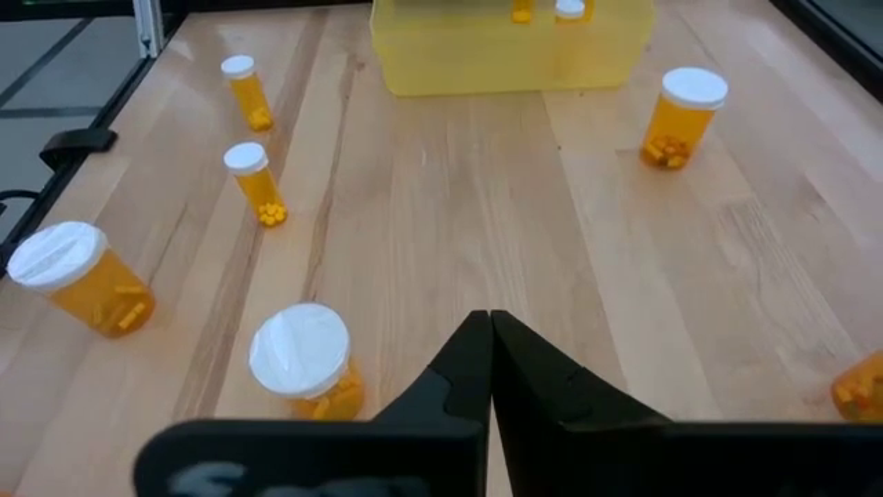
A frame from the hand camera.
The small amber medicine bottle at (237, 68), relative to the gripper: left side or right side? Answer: Left, that's it.
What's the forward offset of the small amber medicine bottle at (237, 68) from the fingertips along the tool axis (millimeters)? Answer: Still 298 mm.
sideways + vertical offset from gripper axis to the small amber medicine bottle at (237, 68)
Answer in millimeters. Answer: It's 181 mm to the left and 67 mm up in the gripper's frame.
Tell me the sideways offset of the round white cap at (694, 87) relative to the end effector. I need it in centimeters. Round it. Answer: From here, 17 cm to the right.
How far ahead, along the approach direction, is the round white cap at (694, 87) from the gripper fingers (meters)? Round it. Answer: 0.24 m more.
